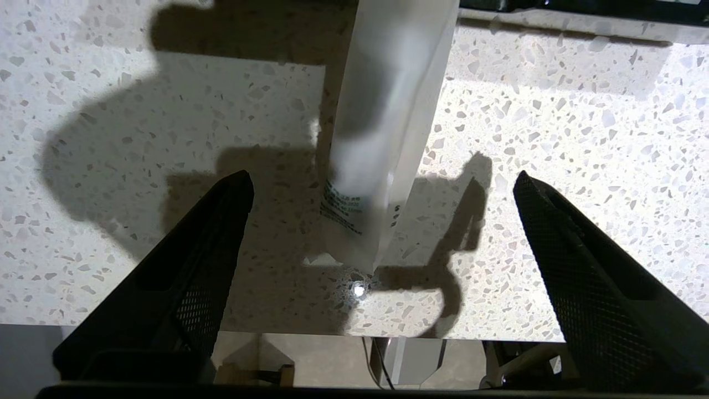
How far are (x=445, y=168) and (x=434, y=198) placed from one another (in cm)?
1.3

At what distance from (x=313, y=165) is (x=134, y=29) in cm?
7.9

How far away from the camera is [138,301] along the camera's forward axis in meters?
0.070

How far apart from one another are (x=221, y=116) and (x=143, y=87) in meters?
0.029

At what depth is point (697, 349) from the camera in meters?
0.061

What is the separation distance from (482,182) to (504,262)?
4.2 centimetres

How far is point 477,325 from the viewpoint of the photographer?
0.178 m

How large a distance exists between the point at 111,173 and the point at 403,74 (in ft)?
0.399

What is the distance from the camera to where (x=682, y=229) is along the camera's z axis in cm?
16.6

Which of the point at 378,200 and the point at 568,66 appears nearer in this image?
the point at 378,200

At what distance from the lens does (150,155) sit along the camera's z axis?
14.1 centimetres

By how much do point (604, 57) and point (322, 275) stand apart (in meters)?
0.146

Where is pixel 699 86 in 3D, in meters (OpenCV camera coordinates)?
(0.142, -0.048, 0.145)

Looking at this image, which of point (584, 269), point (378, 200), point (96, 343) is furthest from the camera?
point (378, 200)

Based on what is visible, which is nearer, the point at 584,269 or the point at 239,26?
the point at 584,269

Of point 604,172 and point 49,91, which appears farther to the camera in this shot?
point 604,172

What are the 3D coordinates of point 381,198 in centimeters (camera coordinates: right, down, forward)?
(0.9, -0.2, 11.2)

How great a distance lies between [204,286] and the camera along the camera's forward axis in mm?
83

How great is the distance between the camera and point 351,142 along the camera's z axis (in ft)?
0.345

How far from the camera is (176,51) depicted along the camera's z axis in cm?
13.0

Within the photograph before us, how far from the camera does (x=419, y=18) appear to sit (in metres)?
0.085

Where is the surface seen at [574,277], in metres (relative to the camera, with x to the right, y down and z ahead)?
(0.054, 0.018, 0.087)

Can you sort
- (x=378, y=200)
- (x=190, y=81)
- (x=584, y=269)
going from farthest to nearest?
(x=190, y=81) → (x=378, y=200) → (x=584, y=269)
